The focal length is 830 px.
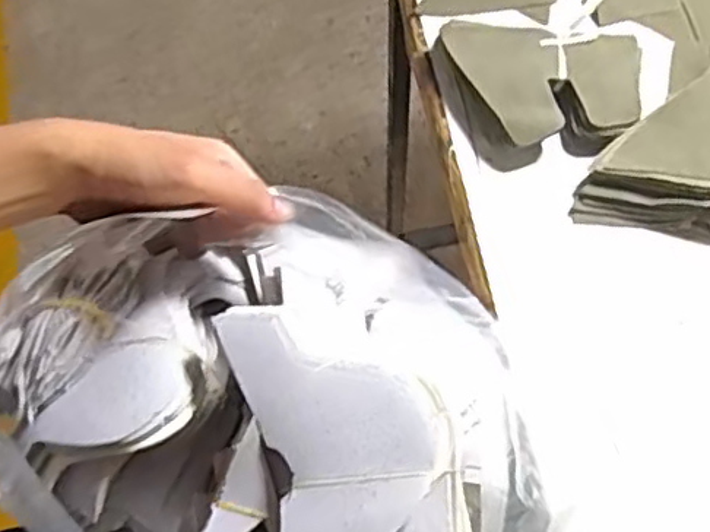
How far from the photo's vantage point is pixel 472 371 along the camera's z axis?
0.561 m

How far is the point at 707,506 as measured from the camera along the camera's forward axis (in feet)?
1.863

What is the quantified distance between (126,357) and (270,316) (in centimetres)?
8.9

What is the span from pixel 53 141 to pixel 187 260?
0.117 meters

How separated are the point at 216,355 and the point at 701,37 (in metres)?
0.494

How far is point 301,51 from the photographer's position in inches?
71.14

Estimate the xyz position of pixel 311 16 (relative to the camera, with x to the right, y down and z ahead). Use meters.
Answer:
(-0.091, -0.513, 1.809)

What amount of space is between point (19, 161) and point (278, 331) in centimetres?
15.6

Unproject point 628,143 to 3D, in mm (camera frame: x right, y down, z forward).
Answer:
(209, -91, 647)

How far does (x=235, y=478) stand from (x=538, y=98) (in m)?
0.380

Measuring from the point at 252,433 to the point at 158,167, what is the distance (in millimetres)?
147

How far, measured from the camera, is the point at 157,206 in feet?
1.473

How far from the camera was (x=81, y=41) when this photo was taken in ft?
6.215

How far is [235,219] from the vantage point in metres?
0.485

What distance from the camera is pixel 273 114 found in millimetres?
1783

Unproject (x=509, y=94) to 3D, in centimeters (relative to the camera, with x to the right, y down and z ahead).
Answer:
(11.8, -12.9, 65.5)

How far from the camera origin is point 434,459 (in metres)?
0.417

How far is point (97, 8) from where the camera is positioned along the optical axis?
76.89 inches
